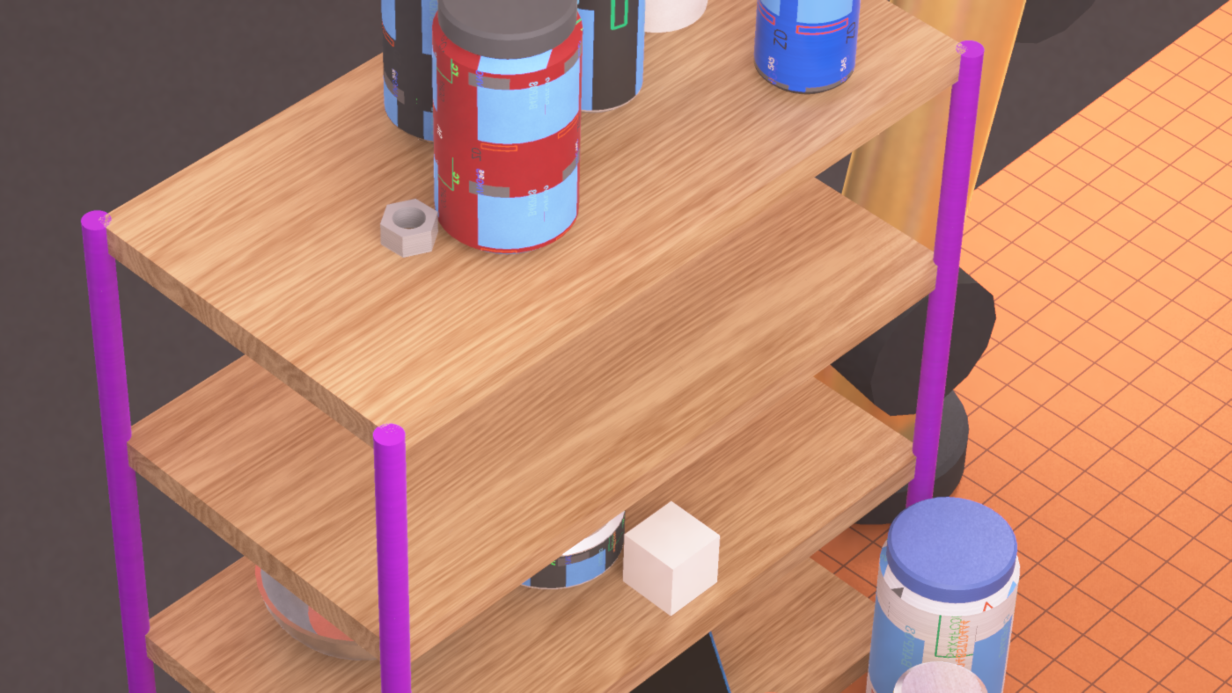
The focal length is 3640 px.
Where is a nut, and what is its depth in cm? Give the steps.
Position in the image: (409, 219)
Edge pixels: (380, 228), (437, 228)
Apparent span = 437 - 380 = 57 px
Real span ≈ 2.8 cm
Distance = focal length * real span / apparent span = 3640 * 2.8 / 57 = 178.8 cm
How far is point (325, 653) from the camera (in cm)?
197.0
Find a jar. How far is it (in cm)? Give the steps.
Position in the image: (944, 593)
Edge pixels: (939, 661), (956, 498)
Apparent span = sqrt((956 - 939)^2 + (661 - 498)^2) = 164 px
Real span ≈ 9.5 cm
Distance = focal length * real span / apparent span = 3640 * 9.5 / 164 = 210.9 cm
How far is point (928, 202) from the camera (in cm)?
217.4
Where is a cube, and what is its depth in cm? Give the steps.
Position in the image: (671, 558)
Edge pixels: (632, 529), (710, 586)
Apparent span = sqrt((710 - 632)^2 + (586 - 529)^2) = 97 px
Real span ≈ 5.6 cm
Distance = focal length * real span / apparent span = 3640 * 5.6 / 97 = 210.1 cm
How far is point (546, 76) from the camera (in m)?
1.716
